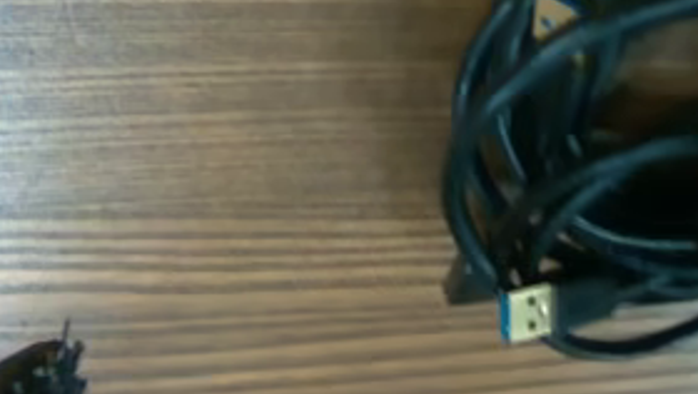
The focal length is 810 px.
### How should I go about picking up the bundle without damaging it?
Gather the loops together and lift gently, without yanking or sharply bending the cables.

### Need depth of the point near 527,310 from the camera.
0.188 metres

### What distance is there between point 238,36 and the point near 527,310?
0.091 metres

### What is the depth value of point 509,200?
0.191 metres

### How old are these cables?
I can't tell their age from the photo.

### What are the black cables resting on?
A striped, wood-grain surface.

